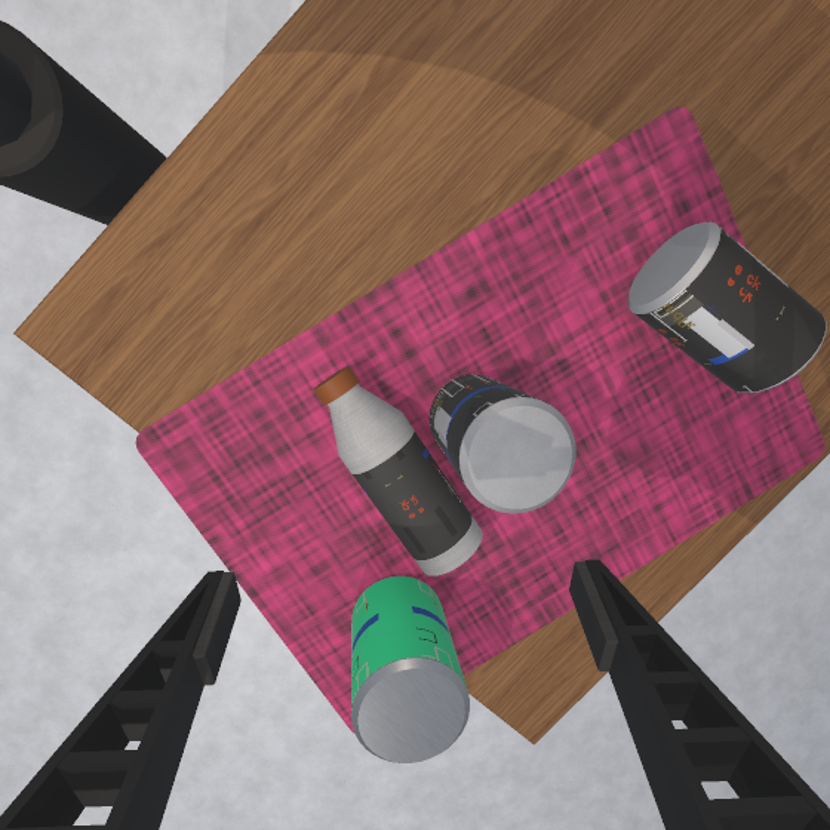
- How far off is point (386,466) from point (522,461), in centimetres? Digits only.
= 10
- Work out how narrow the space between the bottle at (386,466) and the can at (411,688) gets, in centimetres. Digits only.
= 2
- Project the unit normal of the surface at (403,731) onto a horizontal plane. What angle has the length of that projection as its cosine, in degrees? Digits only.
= 90
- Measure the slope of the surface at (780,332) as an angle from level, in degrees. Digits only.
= 6
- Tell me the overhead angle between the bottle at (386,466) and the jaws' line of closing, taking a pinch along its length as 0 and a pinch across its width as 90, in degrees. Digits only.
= 58
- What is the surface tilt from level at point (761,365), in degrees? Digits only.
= 41
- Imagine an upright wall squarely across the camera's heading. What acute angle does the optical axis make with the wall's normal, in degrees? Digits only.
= 77
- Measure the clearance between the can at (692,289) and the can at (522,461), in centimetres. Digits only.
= 10
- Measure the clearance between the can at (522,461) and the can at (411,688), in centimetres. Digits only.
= 10
